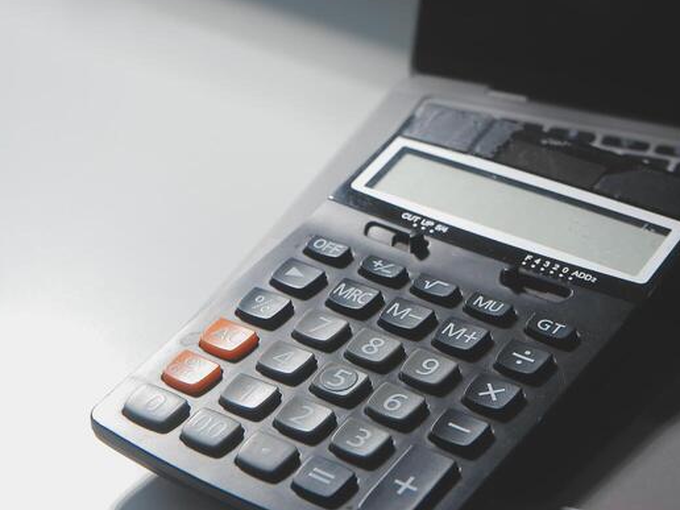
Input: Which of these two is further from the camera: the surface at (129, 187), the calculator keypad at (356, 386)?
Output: The surface at (129, 187).
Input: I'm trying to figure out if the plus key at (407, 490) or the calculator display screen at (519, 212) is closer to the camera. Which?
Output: The plus key.
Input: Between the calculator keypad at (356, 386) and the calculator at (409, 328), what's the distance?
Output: 27 mm.
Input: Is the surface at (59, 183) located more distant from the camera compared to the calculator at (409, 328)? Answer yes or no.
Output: Yes.
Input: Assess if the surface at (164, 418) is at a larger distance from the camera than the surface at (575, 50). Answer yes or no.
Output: No.
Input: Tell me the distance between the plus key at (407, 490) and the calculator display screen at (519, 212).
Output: 123 mm.
